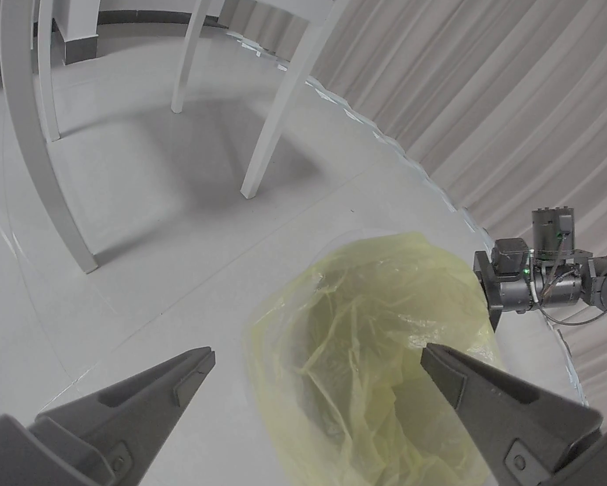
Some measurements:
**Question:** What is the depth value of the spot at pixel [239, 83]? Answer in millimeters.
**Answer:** I'd say 834 millimeters.

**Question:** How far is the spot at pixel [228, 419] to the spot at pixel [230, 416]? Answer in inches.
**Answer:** Roughly 0.2 inches in a straight line.

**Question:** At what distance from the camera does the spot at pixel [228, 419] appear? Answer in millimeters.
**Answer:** The camera is 257 millimeters from the spot at pixel [228, 419].

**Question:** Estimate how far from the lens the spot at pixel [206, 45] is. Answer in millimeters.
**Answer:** It's roughly 1025 millimeters from the lens.

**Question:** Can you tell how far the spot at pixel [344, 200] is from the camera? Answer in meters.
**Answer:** Maybe 0.654 meters.

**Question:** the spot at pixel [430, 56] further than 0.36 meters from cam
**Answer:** Yes.

